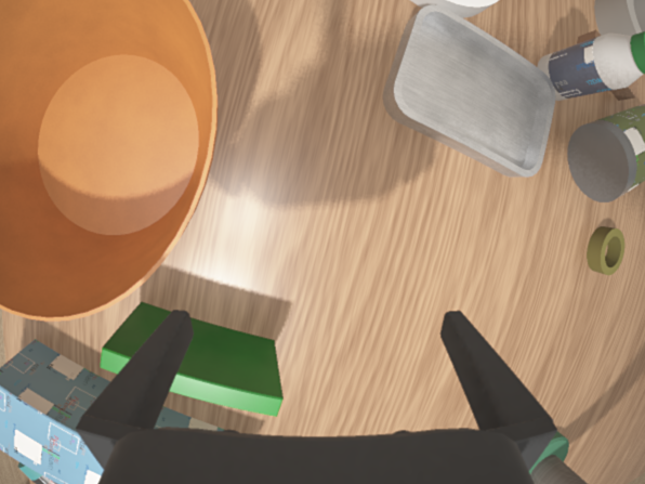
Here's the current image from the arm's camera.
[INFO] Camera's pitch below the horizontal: 75 deg
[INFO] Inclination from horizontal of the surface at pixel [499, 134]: 0 deg
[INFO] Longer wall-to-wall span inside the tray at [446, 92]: 0.13 meters
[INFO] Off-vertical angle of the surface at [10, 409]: 90 deg
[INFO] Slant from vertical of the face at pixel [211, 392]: 90 deg
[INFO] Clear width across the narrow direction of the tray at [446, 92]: 0.08 meters
